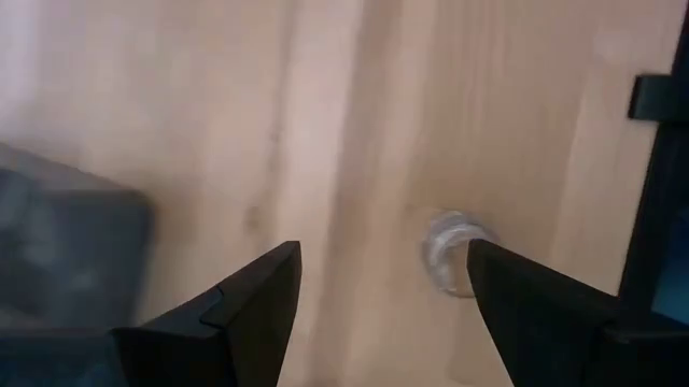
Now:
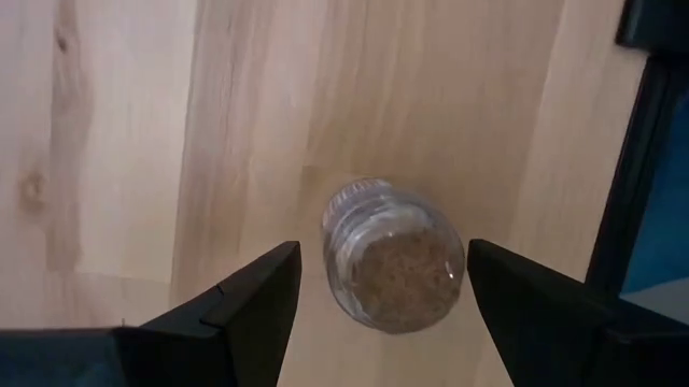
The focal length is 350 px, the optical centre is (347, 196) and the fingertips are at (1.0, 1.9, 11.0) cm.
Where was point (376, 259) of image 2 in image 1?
[451, 254]
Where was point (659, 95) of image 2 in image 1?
[672, 152]
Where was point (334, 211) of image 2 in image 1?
[428, 231]
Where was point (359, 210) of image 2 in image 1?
[442, 228]
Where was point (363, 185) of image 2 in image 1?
[445, 215]
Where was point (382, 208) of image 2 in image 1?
[456, 226]
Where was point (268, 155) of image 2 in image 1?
[382, 198]
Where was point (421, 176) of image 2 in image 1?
[484, 208]
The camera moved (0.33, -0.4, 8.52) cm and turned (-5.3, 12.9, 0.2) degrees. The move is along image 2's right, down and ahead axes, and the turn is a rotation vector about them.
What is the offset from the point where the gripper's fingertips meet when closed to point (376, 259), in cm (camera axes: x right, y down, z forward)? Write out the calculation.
Match in image 1: (451, 254)
Lens distortion: small
Corrected for the turn = (451, 254) rotated by (5.3, -12.9, -0.2) degrees = (369, 219)
Disparity in y = 219 - 259 = -40 px
Pixels from centre = 219 - 196 = 23 px
Depth = (focal length × move down - pixels from centre × move ahead) / disparity = (350 × (-0.4) - 23 × 8.52) / (-40) = (-140 - 195.96) / (-40) = -335.96 / (-40) = 8.4 cm
Right of the camera = (x - centre x) × depth / focal length = (376 - 347) × 8.4 / 350 = 0.7 cm
Down from the camera = (y - centre y) × depth / focal length = (259 - 196) × 8.4 / 350 = 1.5 cm
From the fingertips = (right, down, depth) - fingertips = (0.7, 1.5, 8.4) - (1.0, 1.9, 11.0) = (-0.3, -0.4, -2.6) cm
Between the fingers? maybe
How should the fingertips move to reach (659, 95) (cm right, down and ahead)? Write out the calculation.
Match in image 1: (672, 152)
Lens distortion: small
Corrected for the turn = (672, 152) rotated by (5.3, -12.9, -0.2) degrees = (552, 127)
Disparity in x = 552 - 659 = -107 px
Pixels from centre = 552 - 347 = 205 px
Depth = (focal length × move right - pixels from centre × move ahead) / disparity = (350 × 0.33 - 205 × 8.52) / (-107) = (115.5 - 1746.6) / (-107) = -1631.1 / (-107) = 15.2 cm
Right of the camera ≈ 13.7 cm
Down from the camera ≈ -4.5 cm
From the fingertips = (right, down, depth) - fingertips = (13.7, -4.5, 15.2) - (1.0, 1.9, 11.0) = (12.7, -6.4, 4.2) cm
Between the fingers? no
